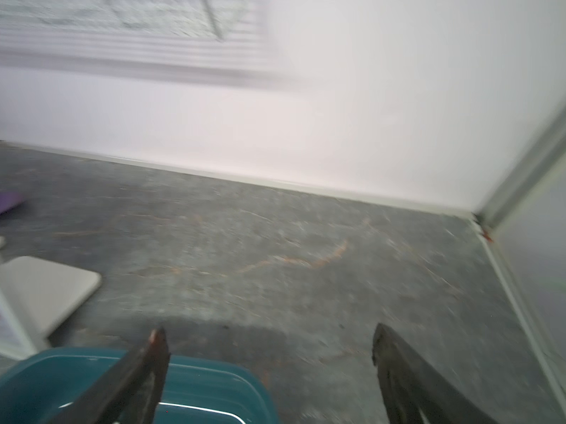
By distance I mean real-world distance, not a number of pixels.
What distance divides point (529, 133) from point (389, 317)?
33.4cm

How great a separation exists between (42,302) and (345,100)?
50.9cm

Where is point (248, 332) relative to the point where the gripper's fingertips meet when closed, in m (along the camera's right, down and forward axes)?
(-0.038, 0.092, 0.201)

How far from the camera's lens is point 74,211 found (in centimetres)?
41.3

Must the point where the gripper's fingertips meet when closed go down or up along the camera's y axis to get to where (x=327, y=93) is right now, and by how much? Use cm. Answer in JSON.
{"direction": "up", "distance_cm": 22.4}

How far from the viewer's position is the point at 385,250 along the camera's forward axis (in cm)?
39.7

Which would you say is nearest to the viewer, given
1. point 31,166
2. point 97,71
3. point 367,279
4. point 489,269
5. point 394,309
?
point 394,309

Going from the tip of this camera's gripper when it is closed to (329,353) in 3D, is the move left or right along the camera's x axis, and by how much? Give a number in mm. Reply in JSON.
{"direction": "right", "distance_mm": 59}

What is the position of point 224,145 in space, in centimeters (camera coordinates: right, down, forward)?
(-11.7, -12.3, 46.1)

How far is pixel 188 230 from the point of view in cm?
39.8

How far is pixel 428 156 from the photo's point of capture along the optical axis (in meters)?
0.417

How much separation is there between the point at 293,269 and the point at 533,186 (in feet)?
1.385

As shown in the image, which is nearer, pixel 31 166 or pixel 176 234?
pixel 176 234

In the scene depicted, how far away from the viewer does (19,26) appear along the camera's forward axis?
38.6 cm

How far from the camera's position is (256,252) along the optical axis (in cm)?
37.8

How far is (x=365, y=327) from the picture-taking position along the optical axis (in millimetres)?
313

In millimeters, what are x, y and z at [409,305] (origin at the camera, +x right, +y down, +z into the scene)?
(169, 117, 336)

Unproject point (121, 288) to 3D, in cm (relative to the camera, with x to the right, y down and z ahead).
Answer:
(-22.7, 10.0, 32.2)

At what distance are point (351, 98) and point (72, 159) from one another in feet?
2.026

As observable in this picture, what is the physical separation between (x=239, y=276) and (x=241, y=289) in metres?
0.020

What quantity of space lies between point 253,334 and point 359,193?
0.313 metres

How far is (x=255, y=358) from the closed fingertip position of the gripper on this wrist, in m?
0.216

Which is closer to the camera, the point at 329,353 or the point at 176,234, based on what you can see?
the point at 329,353

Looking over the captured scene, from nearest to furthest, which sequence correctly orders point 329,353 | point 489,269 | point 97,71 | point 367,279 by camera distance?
point 329,353
point 367,279
point 489,269
point 97,71

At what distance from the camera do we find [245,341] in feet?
0.954

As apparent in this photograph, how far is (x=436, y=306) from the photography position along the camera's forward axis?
1.109ft

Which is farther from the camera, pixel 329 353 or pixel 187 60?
pixel 187 60
